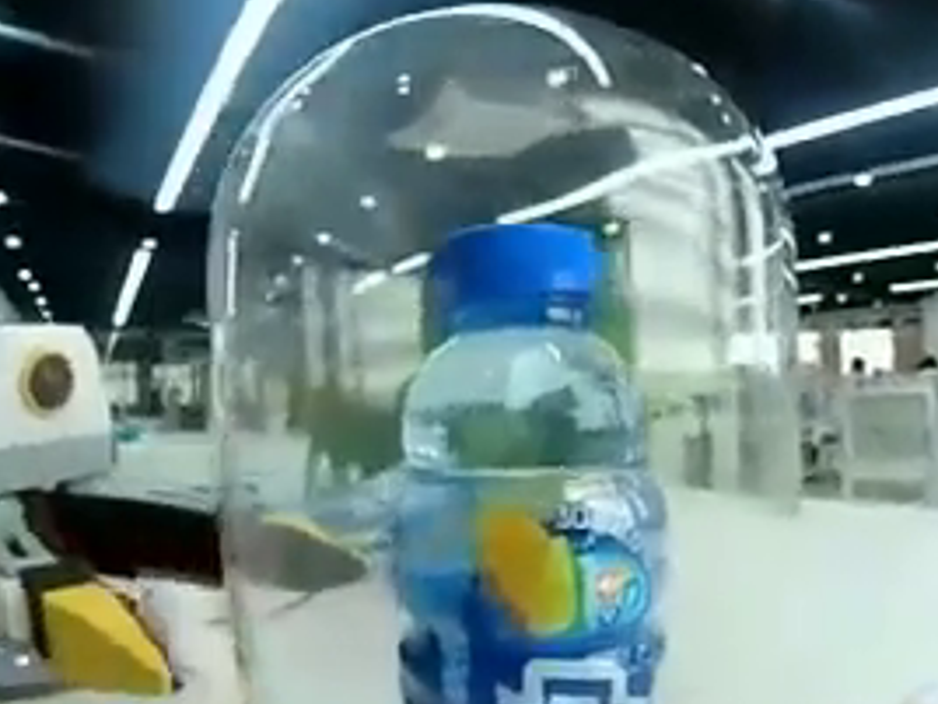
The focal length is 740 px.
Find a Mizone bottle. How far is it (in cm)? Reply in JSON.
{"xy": [526, 663], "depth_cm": 15.6}
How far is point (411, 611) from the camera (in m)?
0.17
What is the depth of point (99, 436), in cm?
27.0
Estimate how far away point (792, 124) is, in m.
4.11
